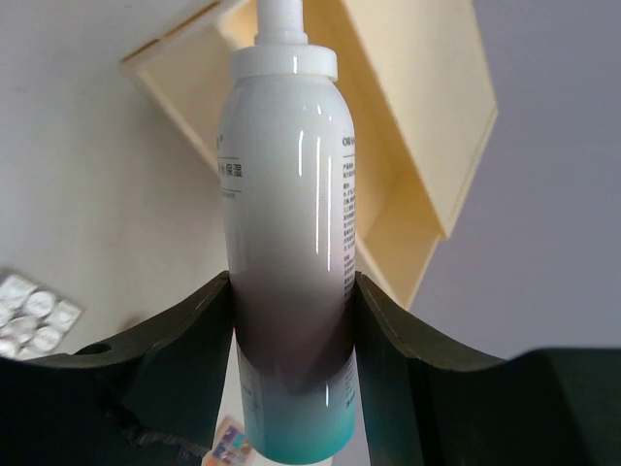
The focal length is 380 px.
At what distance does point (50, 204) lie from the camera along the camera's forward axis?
0.305 metres

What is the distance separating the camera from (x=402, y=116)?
238mm

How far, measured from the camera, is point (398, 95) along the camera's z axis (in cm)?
23.4

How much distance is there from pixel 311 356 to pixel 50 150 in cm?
29.9

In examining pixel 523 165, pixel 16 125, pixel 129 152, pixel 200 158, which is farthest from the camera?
pixel 523 165

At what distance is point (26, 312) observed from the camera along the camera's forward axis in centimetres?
28.8

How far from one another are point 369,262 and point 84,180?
9.89 inches

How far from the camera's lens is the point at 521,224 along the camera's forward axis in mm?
505

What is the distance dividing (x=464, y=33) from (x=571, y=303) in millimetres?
343

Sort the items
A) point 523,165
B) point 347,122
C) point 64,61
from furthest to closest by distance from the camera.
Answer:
point 523,165, point 64,61, point 347,122

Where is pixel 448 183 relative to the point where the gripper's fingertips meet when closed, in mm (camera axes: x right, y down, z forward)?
(113, -59, 145)

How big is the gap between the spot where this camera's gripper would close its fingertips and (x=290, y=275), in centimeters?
3.7

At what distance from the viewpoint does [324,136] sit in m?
0.106

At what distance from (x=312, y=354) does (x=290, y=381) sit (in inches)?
0.46

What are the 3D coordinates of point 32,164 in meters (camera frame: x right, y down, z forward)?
(-0.219, -0.058, 0.295)

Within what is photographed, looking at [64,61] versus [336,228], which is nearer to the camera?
[336,228]

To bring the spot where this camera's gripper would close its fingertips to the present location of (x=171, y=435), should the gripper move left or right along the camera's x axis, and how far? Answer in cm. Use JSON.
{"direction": "left", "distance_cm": 2.2}

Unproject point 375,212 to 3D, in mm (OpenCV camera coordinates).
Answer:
(60, -25, 354)

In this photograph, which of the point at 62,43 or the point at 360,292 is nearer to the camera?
the point at 360,292

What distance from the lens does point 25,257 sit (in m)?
0.294

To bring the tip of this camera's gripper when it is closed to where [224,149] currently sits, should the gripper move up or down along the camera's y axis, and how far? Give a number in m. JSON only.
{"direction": "up", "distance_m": 0.043}

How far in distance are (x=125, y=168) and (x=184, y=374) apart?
313mm

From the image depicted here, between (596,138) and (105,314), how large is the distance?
0.584 m

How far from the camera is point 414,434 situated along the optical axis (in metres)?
0.063

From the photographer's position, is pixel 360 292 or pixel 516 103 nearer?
pixel 360 292

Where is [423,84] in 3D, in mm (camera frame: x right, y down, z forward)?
(77, -105, 259)

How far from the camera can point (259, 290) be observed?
0.117 meters
